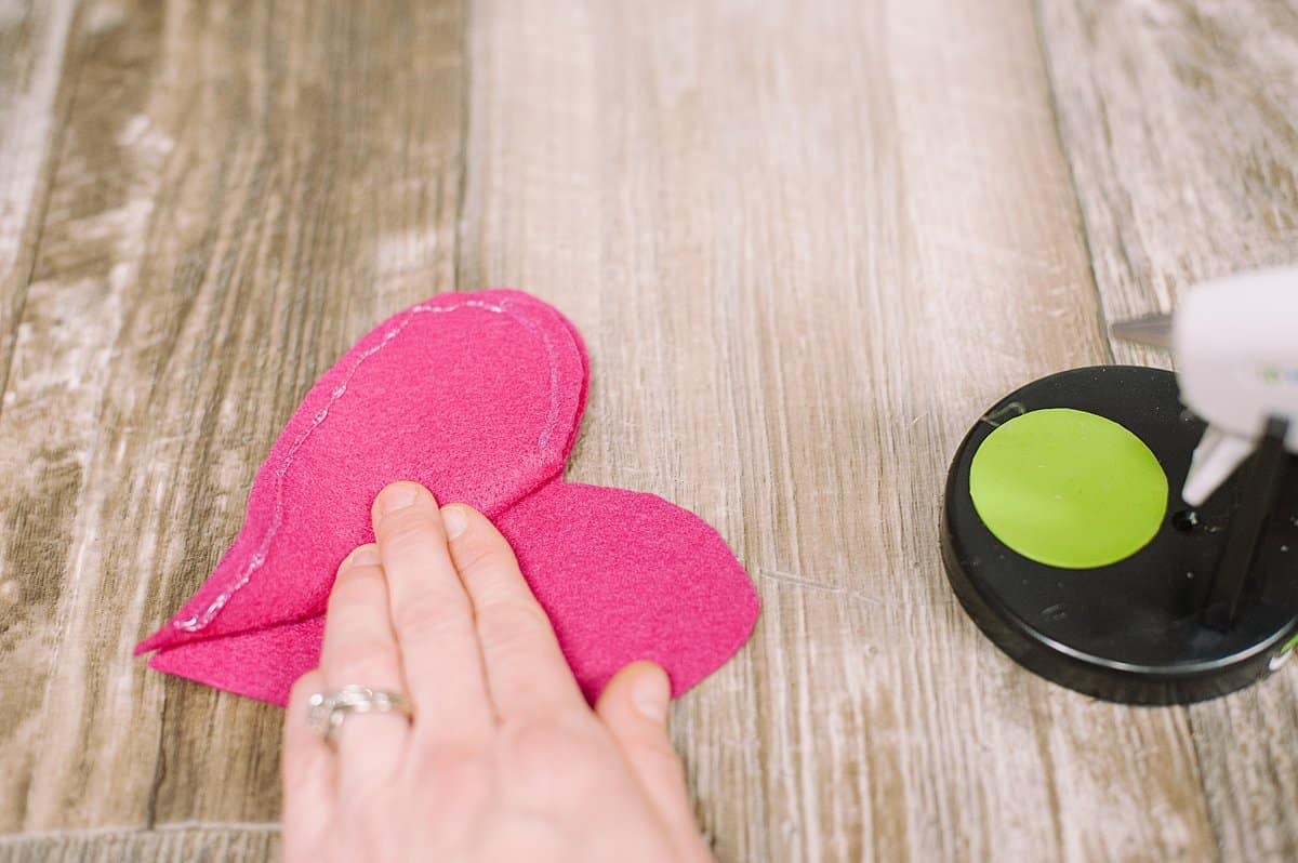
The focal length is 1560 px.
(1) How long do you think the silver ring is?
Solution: 2.2 centimetres
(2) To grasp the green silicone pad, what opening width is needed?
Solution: 4.9 centimetres
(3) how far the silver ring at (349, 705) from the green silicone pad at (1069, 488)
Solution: 17.9 centimetres
